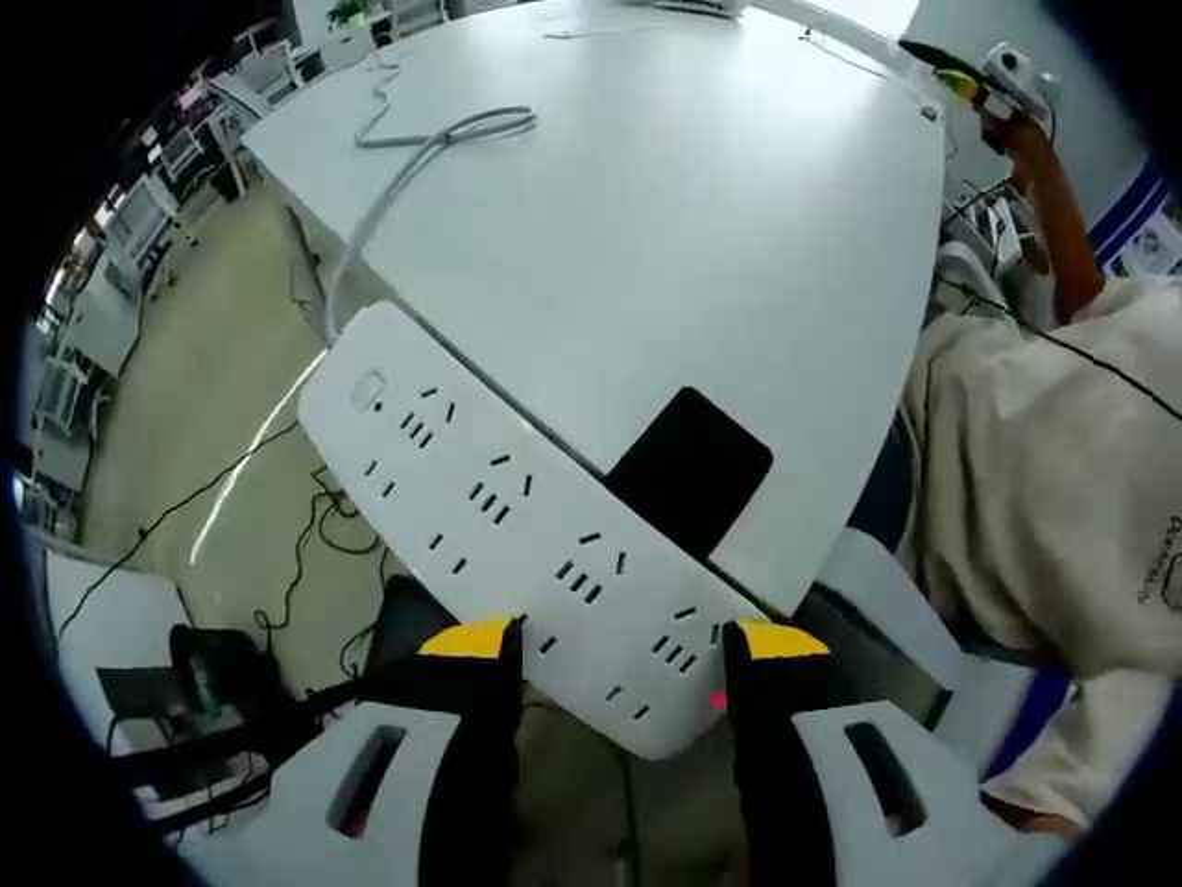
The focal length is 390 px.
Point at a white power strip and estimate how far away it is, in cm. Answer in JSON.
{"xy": [499, 527], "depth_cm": 12.8}
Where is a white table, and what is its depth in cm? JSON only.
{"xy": [702, 241], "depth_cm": 18.8}
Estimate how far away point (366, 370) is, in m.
0.141
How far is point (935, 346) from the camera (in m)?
0.323
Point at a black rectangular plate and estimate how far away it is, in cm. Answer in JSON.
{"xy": [687, 473], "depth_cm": 14.9}
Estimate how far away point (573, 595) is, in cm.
12.3
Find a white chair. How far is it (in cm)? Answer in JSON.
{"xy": [887, 592], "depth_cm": 23.1}
